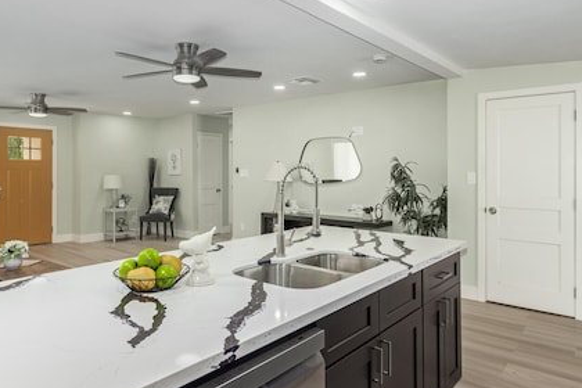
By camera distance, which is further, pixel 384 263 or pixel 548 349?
pixel 548 349

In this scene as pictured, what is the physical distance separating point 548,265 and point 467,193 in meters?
0.92

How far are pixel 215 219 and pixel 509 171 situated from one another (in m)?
5.46

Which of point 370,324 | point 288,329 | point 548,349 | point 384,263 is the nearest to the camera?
point 288,329

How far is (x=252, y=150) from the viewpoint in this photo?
276 inches

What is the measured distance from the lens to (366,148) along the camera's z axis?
228 inches

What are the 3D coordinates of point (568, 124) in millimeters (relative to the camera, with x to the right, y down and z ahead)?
(2405, -621, 4205)

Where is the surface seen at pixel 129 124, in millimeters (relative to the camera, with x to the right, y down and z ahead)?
(-3000, -1300, 8249)

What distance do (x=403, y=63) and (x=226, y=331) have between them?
11.9 feet

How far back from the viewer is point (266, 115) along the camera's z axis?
6783 mm

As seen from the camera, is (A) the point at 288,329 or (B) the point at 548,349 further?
(B) the point at 548,349

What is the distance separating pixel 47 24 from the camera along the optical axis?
2.92m

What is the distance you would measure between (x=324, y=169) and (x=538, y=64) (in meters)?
2.73

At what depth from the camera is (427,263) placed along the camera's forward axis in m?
2.32

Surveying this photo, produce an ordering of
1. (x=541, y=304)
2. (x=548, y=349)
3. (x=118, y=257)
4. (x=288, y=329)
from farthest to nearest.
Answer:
(x=118, y=257), (x=541, y=304), (x=548, y=349), (x=288, y=329)

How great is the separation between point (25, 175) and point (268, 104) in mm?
4106

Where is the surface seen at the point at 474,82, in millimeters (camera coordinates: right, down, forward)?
(1772, -1094, 4589)

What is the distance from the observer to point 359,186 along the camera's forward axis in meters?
5.88

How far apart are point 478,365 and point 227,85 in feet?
12.2

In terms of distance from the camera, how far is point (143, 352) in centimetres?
110

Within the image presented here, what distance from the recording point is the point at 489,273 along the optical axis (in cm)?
466

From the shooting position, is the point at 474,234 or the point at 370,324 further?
the point at 474,234

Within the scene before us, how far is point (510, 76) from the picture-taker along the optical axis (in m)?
4.41
